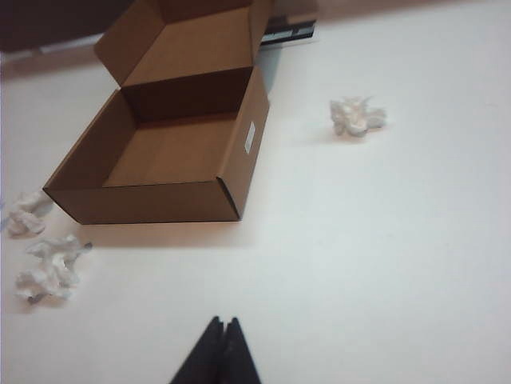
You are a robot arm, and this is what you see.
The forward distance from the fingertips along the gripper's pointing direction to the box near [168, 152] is 35.9 cm.
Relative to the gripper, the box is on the left.
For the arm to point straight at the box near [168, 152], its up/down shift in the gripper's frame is 12.0 cm down.
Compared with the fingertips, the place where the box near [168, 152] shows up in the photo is higher.
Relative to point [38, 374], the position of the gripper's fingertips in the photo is higher.
